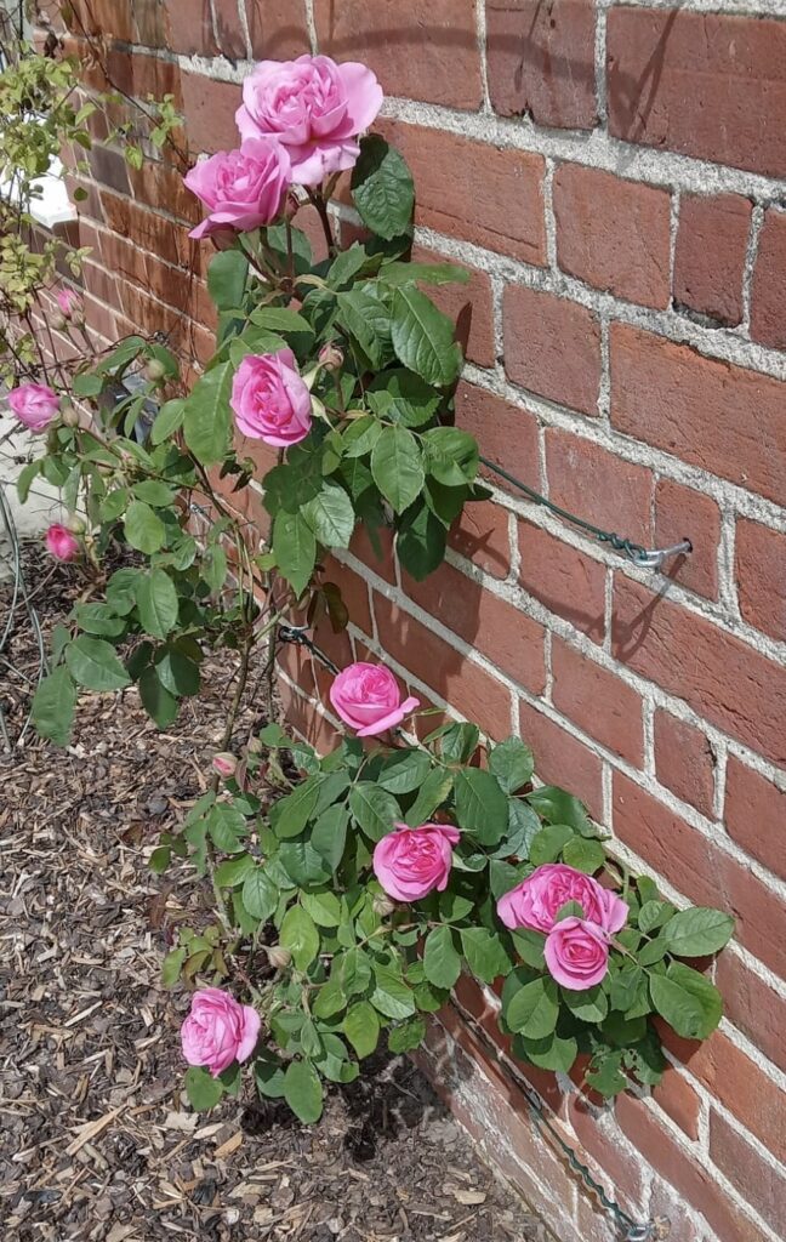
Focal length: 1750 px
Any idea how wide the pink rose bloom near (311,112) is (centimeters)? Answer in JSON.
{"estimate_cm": 8.6}

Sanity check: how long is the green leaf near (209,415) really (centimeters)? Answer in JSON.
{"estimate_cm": 6.6}

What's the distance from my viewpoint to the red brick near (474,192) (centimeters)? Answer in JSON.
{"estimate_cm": 118.0}

